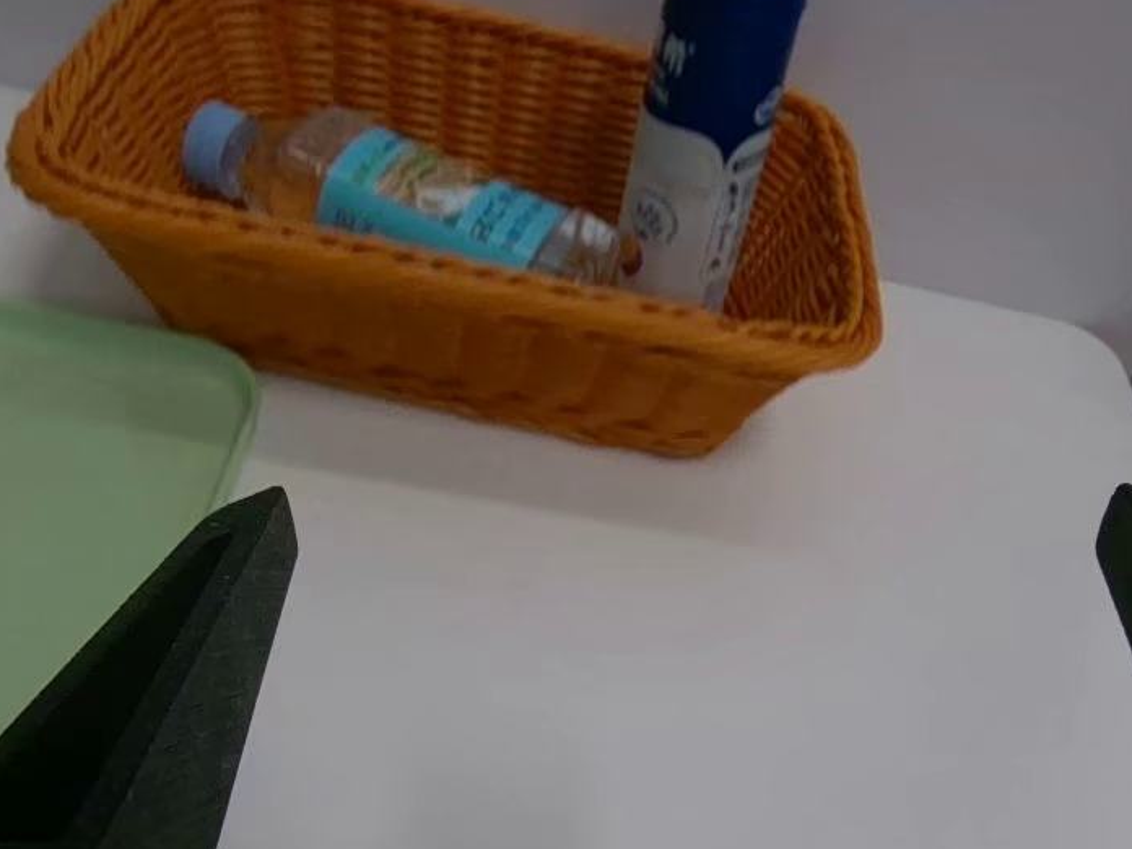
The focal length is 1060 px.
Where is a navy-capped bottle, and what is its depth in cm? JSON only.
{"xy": [683, 187], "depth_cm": 38.1}
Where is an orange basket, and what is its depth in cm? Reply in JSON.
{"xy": [604, 366], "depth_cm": 37.3}
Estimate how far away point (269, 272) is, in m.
0.330
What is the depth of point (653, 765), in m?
0.334
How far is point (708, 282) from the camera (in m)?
0.416
